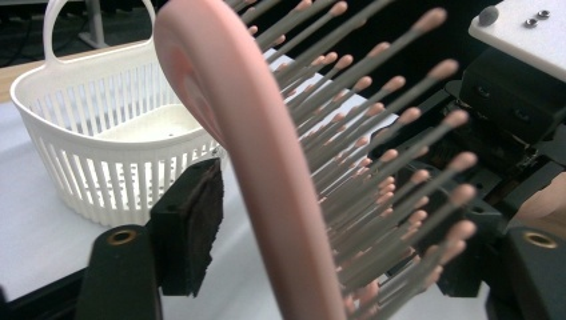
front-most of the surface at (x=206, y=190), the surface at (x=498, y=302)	The surface at (x=498, y=302)
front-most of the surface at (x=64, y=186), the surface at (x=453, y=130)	The surface at (x=453, y=130)
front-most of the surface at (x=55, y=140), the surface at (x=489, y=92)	The surface at (x=489, y=92)
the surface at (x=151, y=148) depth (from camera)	17.5 cm
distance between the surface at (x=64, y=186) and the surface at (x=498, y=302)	24.5 cm
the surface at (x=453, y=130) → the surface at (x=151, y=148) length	17.4 cm
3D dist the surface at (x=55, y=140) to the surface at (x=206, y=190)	13.2 cm
